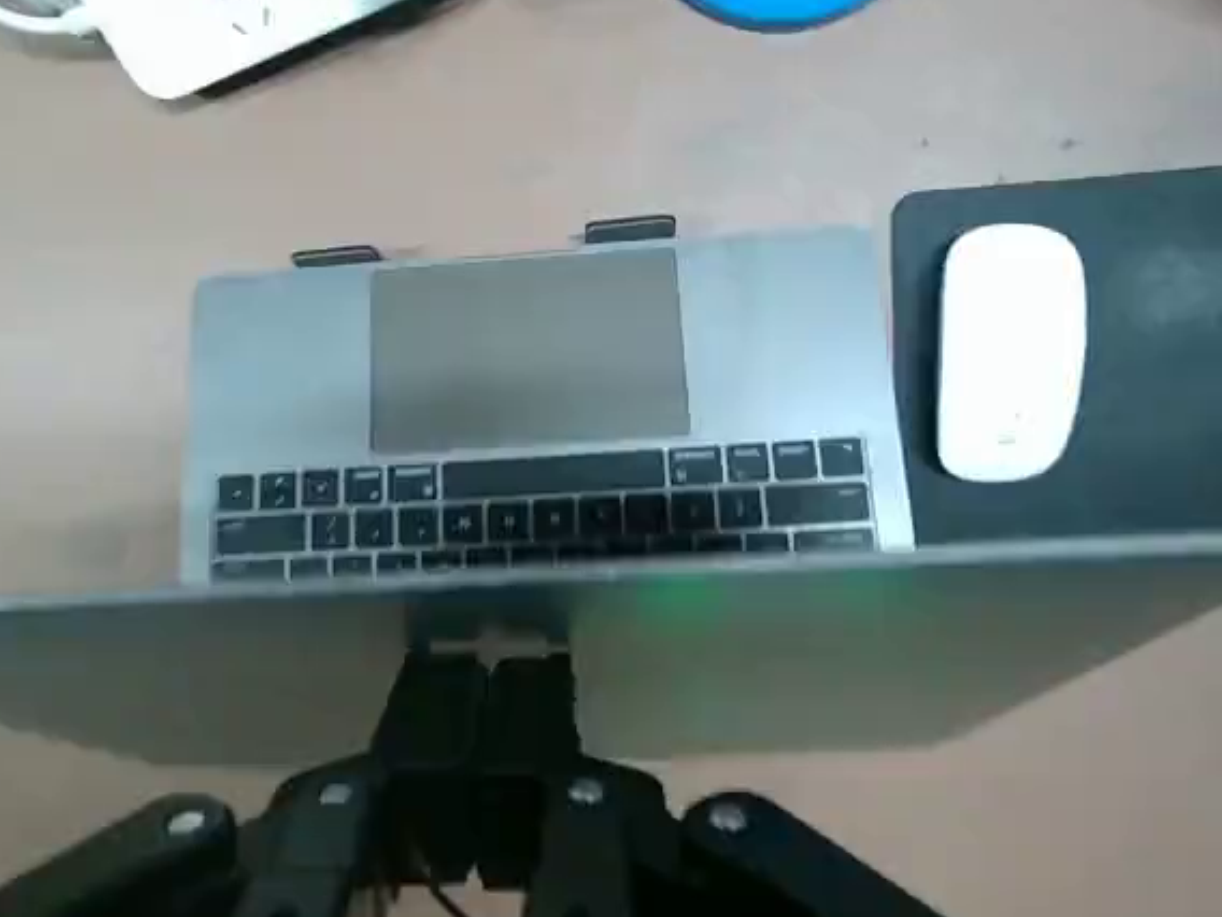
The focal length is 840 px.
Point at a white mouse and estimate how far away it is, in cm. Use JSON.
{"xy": [1014, 295], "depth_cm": 34.9}
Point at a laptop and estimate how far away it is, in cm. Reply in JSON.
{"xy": [612, 403], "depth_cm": 35.1}
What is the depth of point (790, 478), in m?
0.34
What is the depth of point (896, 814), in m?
0.41
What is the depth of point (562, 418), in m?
0.35
